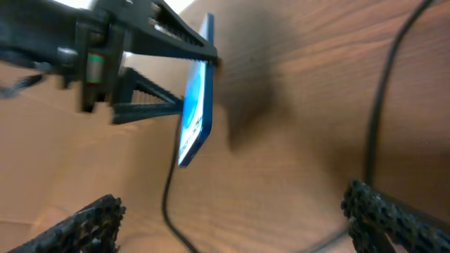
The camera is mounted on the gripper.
Operator: Robot, how far up or down in your own frame do you need to shift to line up with the phone at (x=197, y=107)? In inches, please. Just the number. Positive means down.
Robot: -0.3
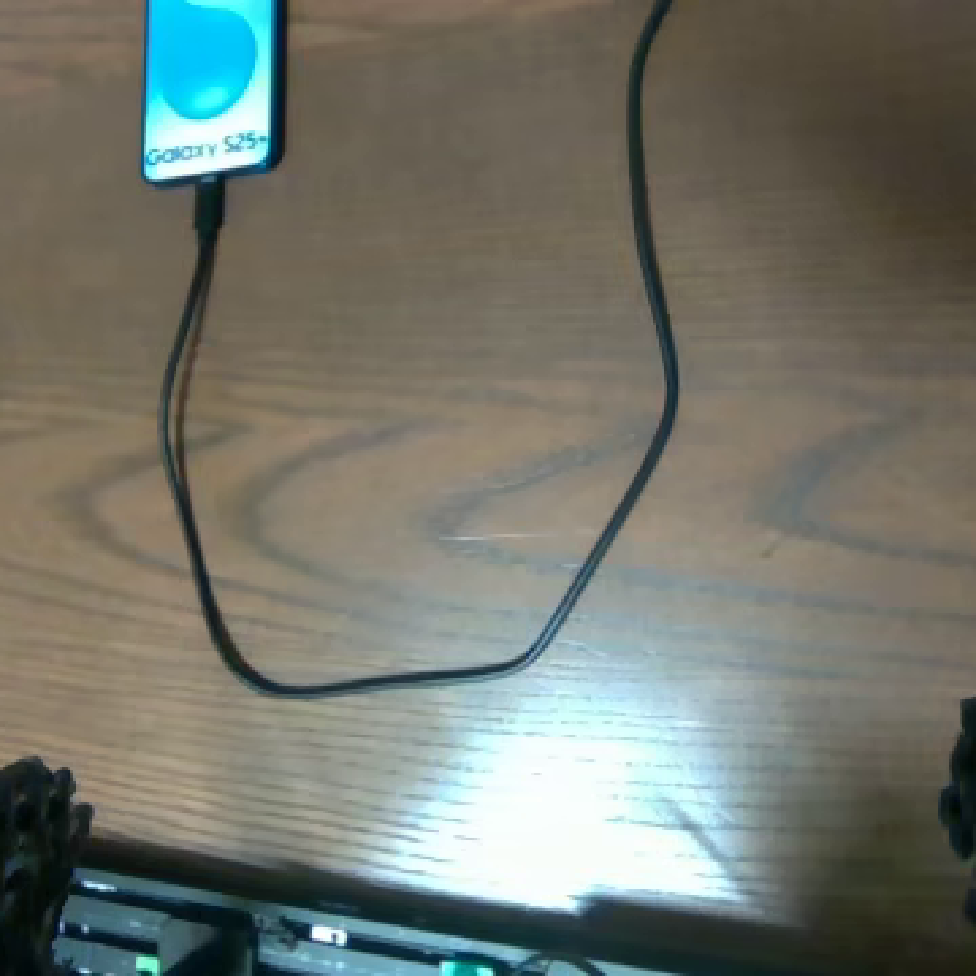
Operator: Robot, how far up or down in your own frame do you need to shift to line up with the phone at (x=207, y=82)? In inches, please. Just the number. Positive means down.
Robot: -2.8
